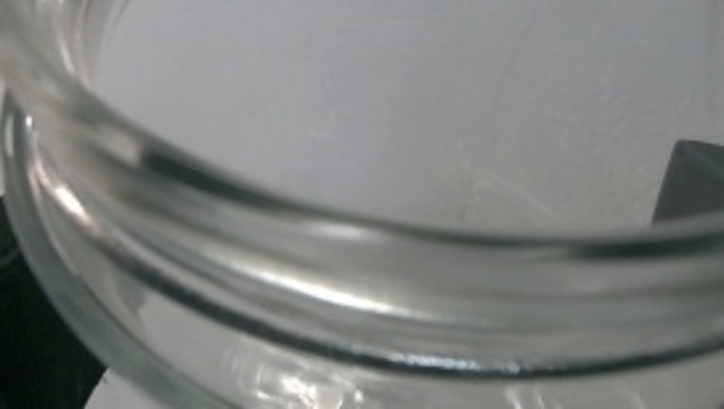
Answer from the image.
depth of the spot at (67,373)
(in m) Roughly is fine.
=> 0.07 metres
distance the spot at (67,373) and the spot at (54,296)
(in m) Roughly is fine.
=> 0.01 metres
For this image, determine the depth of the spot at (64,322). (in m) Roughly is fine.
=> 0.07 metres
Distance of the spot at (335,163) from the lens? (in m) Roughly is fine.
=> 0.23 metres
What depth does the camera see the spot at (54,296) at? (in m) Roughly is fine.
=> 0.07 metres
Could you tell me how far apart the spot at (35,343) and the spot at (295,134) really are? (in m) Roughly is fine.
=> 0.17 metres
